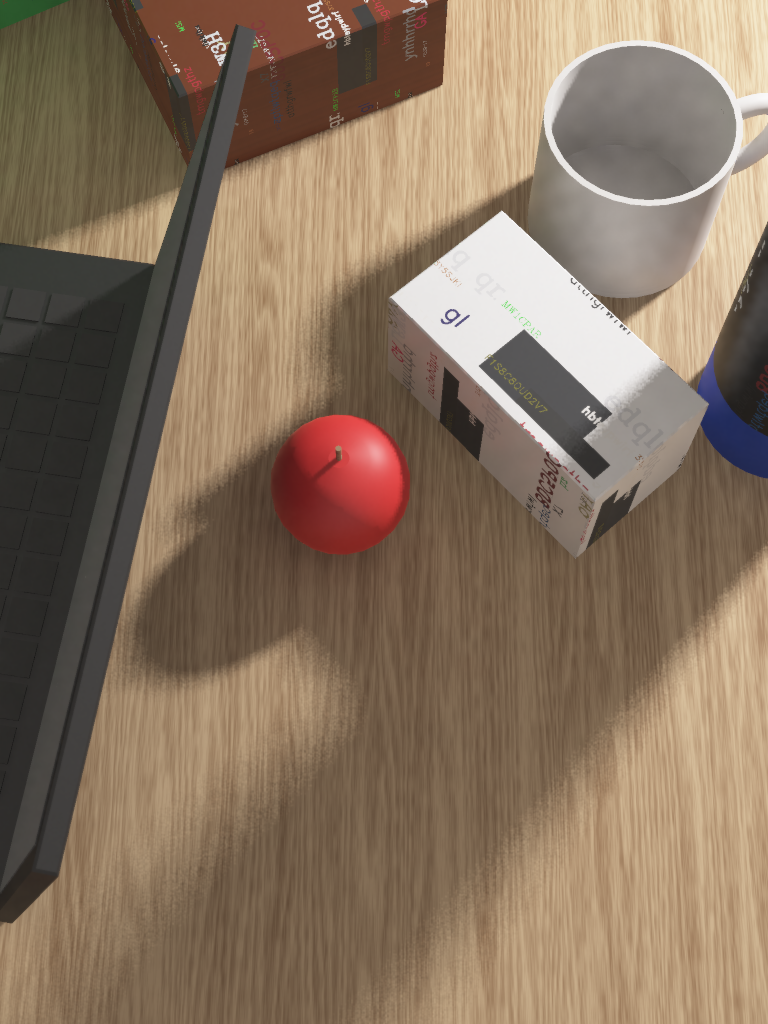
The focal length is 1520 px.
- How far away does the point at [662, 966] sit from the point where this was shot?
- 0.625 m
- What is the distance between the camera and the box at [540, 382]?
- 0.648 m
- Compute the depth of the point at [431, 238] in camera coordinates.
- 0.755 m
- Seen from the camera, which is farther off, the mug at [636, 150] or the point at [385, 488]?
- the mug at [636, 150]
